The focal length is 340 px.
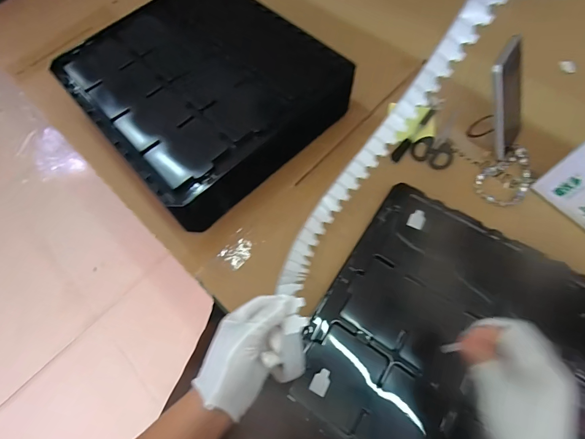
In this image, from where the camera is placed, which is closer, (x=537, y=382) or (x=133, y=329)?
(x=537, y=382)

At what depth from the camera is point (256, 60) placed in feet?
1.73

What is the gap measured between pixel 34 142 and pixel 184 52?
131.1 cm

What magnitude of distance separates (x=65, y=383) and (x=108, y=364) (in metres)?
0.14

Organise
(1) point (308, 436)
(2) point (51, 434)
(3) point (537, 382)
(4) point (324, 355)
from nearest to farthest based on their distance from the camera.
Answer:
1. (3) point (537, 382)
2. (1) point (308, 436)
3. (4) point (324, 355)
4. (2) point (51, 434)

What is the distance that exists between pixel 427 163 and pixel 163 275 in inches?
41.73

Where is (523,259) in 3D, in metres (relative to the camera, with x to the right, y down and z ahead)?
(0.300, 0.052, 0.464)

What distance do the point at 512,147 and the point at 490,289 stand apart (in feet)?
0.78

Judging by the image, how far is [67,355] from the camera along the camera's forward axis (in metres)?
1.15

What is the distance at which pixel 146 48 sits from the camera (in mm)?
531

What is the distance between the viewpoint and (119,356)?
1211mm

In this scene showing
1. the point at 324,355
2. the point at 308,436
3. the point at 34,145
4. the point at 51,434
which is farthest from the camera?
the point at 34,145

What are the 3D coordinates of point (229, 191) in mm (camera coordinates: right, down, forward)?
(-92, -42, 489)

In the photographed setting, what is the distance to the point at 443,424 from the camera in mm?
407

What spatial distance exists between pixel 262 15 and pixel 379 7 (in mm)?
306

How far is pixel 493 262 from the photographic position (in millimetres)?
471

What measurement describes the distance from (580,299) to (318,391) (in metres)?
0.34

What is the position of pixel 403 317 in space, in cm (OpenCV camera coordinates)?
(14.3, 12.6, 45.5)

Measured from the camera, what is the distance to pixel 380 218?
49.4cm

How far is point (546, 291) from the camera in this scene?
1.485ft

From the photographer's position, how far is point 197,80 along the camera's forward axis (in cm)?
50.7

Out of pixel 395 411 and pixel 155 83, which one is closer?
pixel 395 411

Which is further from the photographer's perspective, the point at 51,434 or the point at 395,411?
the point at 51,434
